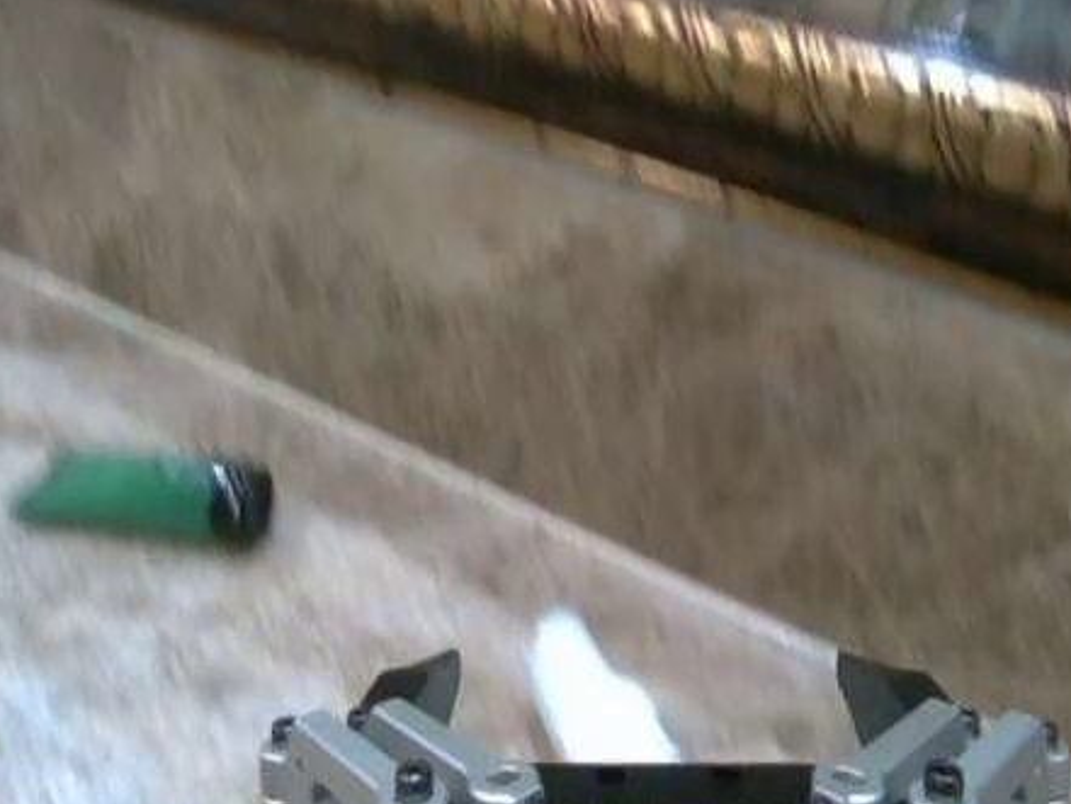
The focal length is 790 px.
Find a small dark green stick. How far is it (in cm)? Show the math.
Position in the image: (142, 501)
Opposite edges: (29, 485), (271, 503)
Size in pixels = √((271 - 29)² + (503 - 485)²) = 243 px
Real size ≈ 9.9 cm
Depth = focal length × real size / size in pixels = 790 × 9.9 / 243 = 32.2 cm
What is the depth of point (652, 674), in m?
0.310
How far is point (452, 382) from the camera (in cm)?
35.8
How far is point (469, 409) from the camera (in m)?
0.359
